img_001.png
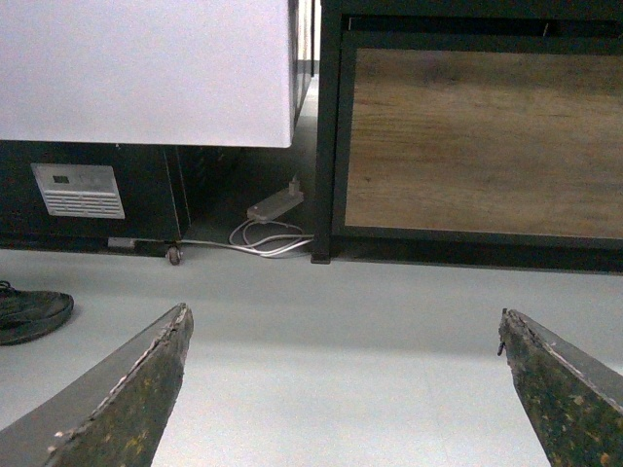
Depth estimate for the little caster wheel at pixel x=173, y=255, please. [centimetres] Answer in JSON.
{"value_cm": 99.2}
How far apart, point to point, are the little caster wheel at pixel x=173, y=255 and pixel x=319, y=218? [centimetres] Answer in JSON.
{"value_cm": 38.6}
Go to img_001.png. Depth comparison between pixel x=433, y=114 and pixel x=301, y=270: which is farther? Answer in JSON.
{"value": "pixel x=301, y=270"}
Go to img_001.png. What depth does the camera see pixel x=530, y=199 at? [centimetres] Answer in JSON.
{"value_cm": 90.8}
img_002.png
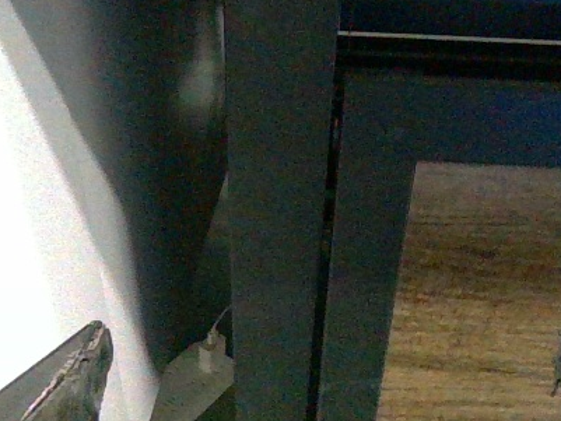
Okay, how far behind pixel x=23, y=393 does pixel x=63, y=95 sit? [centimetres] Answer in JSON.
{"value_cm": 17.8}
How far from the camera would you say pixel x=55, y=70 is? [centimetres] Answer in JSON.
{"value_cm": 24.5}
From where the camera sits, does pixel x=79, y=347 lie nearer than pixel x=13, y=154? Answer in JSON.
{"value": true}
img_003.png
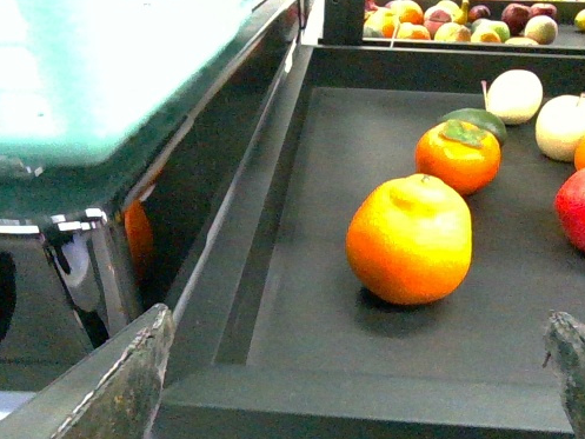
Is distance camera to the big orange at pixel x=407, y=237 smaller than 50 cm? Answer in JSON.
{"value": true}
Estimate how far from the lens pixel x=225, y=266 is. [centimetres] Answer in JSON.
{"value_cm": 26.9}
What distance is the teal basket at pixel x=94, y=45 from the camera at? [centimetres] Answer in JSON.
{"value_cm": 16.1}
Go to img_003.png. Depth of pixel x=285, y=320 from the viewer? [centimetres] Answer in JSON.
{"value_cm": 33.6}
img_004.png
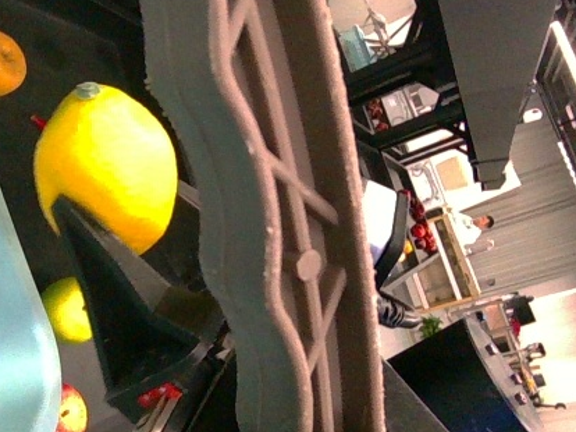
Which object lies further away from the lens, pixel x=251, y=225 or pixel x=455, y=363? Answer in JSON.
{"value": "pixel x=455, y=363"}
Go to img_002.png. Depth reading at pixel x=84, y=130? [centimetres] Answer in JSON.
{"value_cm": 27.6}
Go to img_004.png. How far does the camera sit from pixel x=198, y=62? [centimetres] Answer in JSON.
{"value_cm": 6.2}
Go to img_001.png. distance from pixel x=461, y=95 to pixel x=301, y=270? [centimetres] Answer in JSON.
{"value_cm": 54.6}
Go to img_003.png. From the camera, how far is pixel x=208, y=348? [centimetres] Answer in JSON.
{"value_cm": 20.5}
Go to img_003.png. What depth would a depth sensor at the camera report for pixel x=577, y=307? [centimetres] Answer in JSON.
{"value_cm": 34.7}
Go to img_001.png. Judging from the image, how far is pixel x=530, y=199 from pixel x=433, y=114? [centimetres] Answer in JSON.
{"value_cm": 32.3}
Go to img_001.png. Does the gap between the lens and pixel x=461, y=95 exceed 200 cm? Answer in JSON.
{"value": false}
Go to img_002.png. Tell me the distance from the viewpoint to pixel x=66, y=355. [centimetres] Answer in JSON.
{"value_cm": 8.4}
